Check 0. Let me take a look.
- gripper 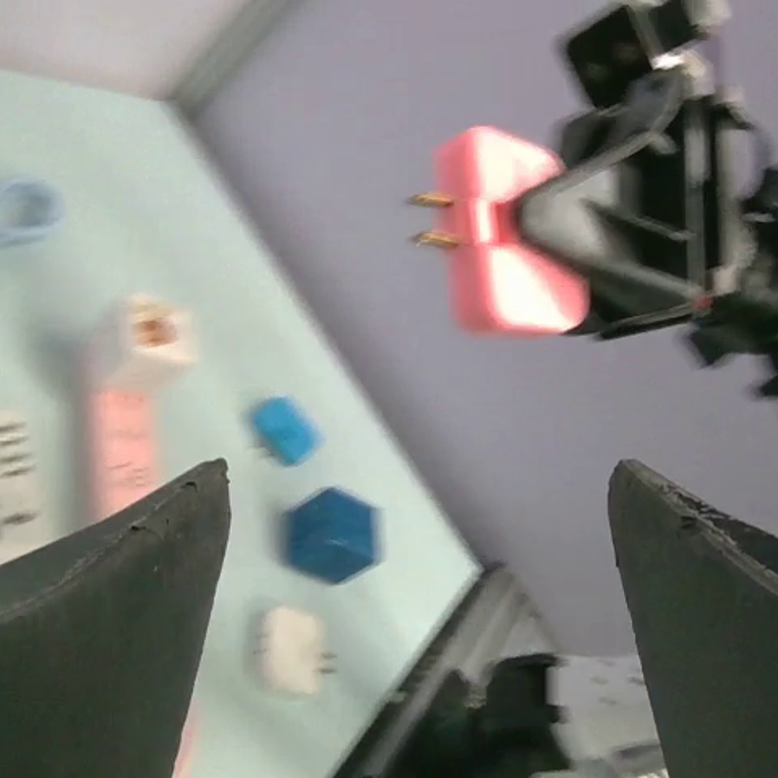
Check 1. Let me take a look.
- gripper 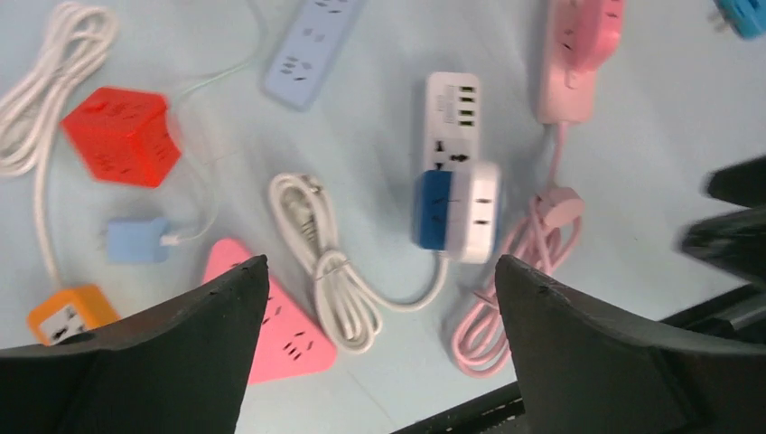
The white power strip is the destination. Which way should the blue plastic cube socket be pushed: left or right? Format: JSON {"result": "right"}
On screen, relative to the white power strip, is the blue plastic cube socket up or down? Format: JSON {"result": "down"}
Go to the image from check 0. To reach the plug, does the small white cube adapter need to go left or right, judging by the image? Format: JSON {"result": "right"}
